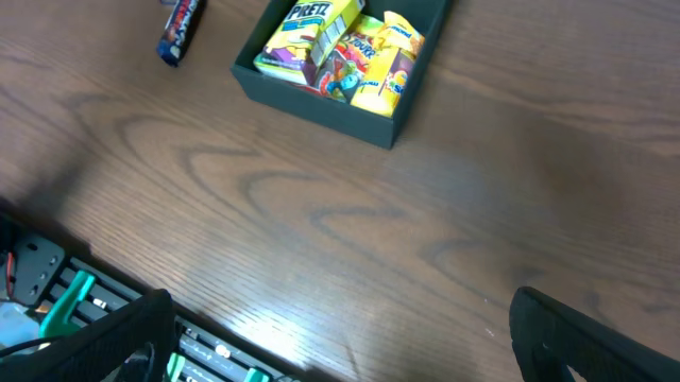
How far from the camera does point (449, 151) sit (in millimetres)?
418

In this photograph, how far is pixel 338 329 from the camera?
1.223ft

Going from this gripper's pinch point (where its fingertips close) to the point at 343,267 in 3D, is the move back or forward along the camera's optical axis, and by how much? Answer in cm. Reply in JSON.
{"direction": "forward", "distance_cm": 29.6}

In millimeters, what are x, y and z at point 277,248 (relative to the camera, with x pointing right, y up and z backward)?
(-69, -70, -404)

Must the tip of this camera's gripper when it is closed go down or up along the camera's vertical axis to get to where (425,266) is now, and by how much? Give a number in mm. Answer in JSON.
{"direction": "down", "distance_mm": 52}

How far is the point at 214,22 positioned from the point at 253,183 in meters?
0.265

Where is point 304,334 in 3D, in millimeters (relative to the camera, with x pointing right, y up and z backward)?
(-35, -159, -375)

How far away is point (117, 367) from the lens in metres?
0.077

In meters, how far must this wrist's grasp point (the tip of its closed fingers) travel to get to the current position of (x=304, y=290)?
0.306

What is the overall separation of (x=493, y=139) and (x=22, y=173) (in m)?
0.624

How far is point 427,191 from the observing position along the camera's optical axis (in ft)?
1.334

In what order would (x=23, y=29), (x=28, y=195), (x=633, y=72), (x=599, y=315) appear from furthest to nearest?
(x=23, y=29), (x=28, y=195), (x=633, y=72), (x=599, y=315)

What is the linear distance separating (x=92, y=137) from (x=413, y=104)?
43.9 cm

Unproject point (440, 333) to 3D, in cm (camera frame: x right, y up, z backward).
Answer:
(10.9, -15.3, -36.2)

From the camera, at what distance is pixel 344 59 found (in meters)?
0.441

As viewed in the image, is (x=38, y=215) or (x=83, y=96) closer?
(x=38, y=215)

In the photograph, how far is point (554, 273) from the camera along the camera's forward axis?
14.48 inches

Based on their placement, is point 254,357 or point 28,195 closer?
point 254,357

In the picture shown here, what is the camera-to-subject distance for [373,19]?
463 mm

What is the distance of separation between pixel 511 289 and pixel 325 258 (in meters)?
0.204

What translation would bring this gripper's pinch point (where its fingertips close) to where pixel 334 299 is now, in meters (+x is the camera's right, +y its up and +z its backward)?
(-0.003, -0.088, -0.288)

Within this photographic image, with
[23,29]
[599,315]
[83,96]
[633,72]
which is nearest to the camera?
[599,315]

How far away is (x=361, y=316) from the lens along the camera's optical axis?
374 mm

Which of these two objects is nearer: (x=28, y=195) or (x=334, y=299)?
(x=334, y=299)

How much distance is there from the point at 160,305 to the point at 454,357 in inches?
13.57

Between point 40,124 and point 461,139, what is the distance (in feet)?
1.903

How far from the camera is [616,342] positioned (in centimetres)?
6.6
